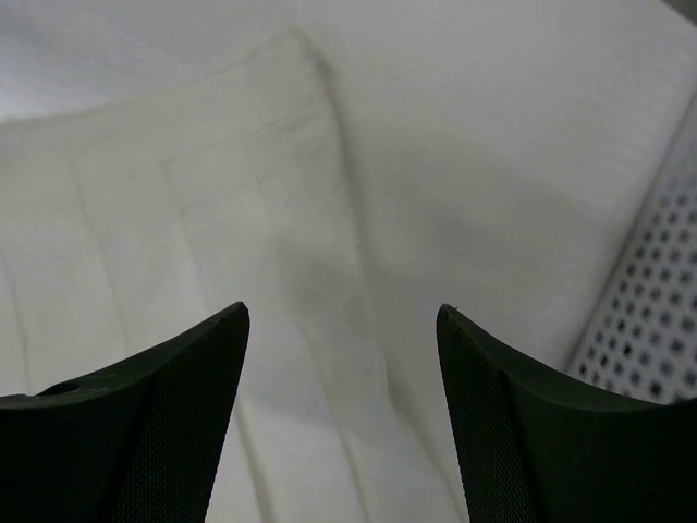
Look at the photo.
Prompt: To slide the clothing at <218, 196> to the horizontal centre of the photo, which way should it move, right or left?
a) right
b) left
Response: a)

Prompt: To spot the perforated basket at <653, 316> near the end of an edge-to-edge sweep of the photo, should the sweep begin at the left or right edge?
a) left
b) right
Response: a)

